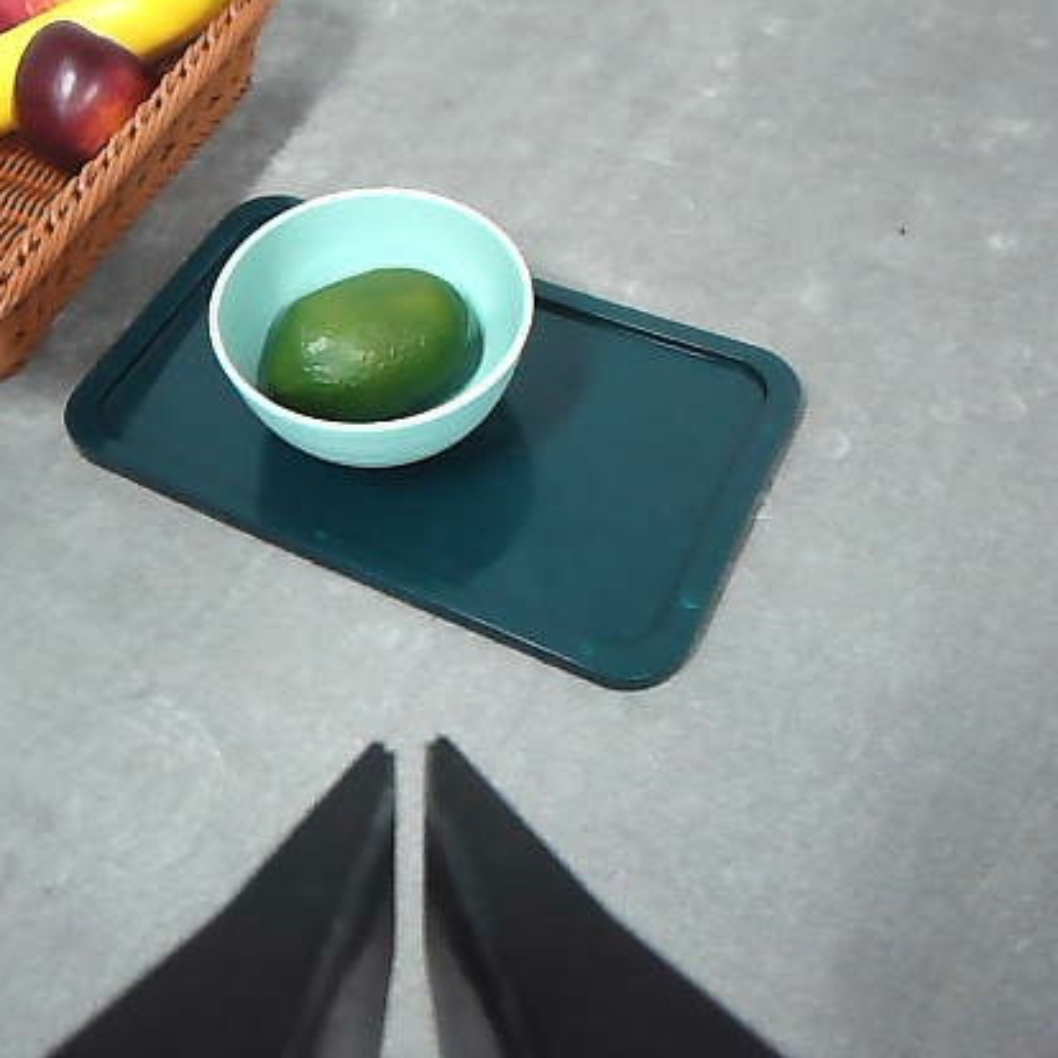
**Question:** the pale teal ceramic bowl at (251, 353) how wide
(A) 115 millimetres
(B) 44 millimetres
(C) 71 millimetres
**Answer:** (A) 115 millimetres

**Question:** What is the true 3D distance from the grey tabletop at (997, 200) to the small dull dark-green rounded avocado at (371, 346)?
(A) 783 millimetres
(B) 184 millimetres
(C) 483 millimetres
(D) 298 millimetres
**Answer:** (D) 298 millimetres

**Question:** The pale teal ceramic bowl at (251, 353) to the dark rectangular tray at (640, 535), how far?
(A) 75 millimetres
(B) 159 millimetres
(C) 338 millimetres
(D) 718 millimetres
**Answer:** (B) 159 millimetres

